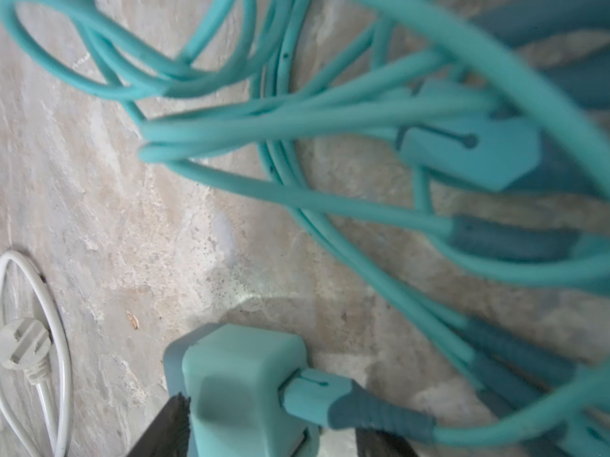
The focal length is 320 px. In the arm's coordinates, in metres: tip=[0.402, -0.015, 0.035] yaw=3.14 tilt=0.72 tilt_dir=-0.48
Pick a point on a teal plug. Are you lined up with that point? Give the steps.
Teal plug: at (241, 394)
Where the gripper would land if lowered vertically: (266, 415)
Offset right in the image ≈ -0.003 m
Offset up in the image ≈ 0.010 m
Image right, in the arm's axes = (cos(yaw), sin(yaw)) = (cos(3.14), sin(3.14)) = (-1.000, 0.002)
Image up, in the arm's axes = (-sin(yaw), cos(yaw)) = (-0.002, -1.000)
Move = offset right × image right + offset up × image up = -0.003 × (-1.000, 0.002) + 0.010 × (-0.002, -1.000) = (0.003, -0.010) m
Target = tip + move = (0.402, -0.015) + (0.003, -0.010) = (0.405, -0.025) m
Length of the move = √(0.003² + (-0.010)²) = 0.010 m
Lined up (within 0.02 m)? 0.010 < 0.02, so yes
